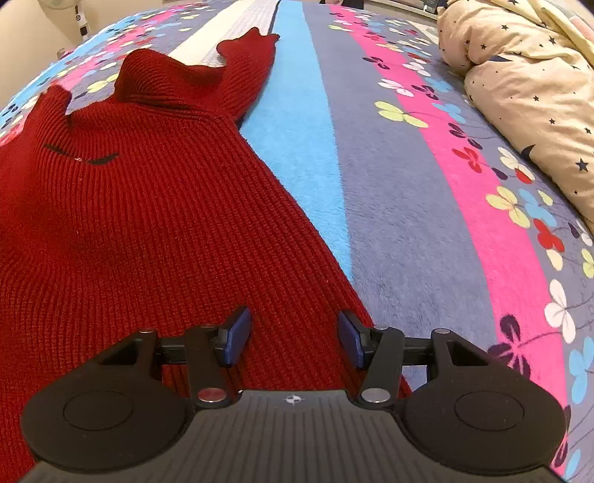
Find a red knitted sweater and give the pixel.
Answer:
[148, 207]

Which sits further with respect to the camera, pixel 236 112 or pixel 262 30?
pixel 262 30

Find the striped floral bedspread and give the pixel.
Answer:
(408,207)

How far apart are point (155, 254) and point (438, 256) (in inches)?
8.08

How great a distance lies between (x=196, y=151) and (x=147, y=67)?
0.126 metres

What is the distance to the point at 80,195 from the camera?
0.177m

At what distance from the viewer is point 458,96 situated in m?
0.441

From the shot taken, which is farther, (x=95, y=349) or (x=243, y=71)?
(x=243, y=71)

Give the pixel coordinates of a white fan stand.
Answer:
(80,18)

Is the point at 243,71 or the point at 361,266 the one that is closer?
the point at 361,266

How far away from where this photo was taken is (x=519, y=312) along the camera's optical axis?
7.13 inches

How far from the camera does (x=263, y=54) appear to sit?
1.210 ft

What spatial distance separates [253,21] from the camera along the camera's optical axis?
58.6cm

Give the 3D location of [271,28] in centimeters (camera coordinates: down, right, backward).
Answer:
(-56.0, -5.6, -54.3)

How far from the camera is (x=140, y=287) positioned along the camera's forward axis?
140 millimetres

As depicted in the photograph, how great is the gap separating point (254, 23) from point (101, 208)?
28.15 inches

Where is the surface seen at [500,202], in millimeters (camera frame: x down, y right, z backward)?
(-55, 244, -260)

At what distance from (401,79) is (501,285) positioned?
42.2 cm

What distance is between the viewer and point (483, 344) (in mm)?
164

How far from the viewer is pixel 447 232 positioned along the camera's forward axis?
8.64 inches
